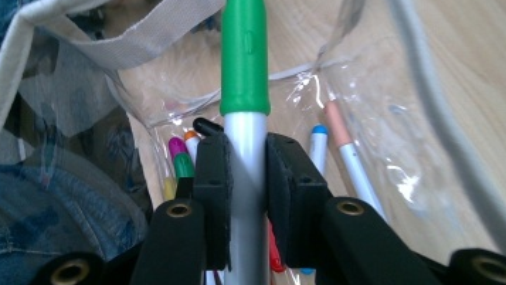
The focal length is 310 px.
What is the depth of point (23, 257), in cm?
25.1
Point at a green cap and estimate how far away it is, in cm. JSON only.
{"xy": [245, 98], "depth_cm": 10.9}
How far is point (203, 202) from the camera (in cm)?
7.6
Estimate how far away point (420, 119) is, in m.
0.300
